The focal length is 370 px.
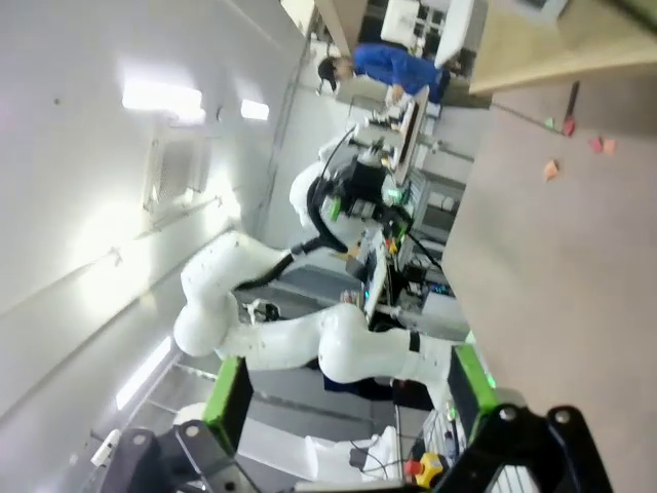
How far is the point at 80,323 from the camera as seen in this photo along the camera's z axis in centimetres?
203.8

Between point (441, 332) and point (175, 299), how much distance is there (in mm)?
2636

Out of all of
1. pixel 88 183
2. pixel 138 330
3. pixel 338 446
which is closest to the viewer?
pixel 338 446

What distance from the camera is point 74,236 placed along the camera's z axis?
183.1 centimetres

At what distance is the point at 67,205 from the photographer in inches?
67.21

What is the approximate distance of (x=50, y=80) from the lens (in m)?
1.28

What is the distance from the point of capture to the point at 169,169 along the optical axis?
2.80m

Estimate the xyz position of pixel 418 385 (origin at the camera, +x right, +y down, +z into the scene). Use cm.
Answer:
(56.6, 82.9, 219.2)

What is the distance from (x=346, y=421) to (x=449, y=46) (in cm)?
340.7

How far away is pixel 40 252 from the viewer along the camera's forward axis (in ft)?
5.11

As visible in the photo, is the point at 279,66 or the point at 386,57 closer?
the point at 386,57

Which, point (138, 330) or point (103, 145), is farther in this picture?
point (138, 330)

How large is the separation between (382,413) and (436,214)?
2318 millimetres

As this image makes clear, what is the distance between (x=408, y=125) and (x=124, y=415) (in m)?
3.18

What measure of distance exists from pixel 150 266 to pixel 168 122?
1.20 m

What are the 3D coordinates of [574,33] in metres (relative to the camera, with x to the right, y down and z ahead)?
(0.166, -0.150, 0.178)

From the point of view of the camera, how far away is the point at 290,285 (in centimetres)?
565.1

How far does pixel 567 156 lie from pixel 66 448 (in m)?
3.16

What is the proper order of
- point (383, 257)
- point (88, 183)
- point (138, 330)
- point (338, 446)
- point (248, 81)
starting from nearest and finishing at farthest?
1. point (338, 446)
2. point (88, 183)
3. point (383, 257)
4. point (138, 330)
5. point (248, 81)

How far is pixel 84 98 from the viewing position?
1574 millimetres

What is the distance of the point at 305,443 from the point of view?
1.11 m

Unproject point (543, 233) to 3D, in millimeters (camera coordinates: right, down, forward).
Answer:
(305, -30, 464)

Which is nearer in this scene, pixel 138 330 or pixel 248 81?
pixel 138 330
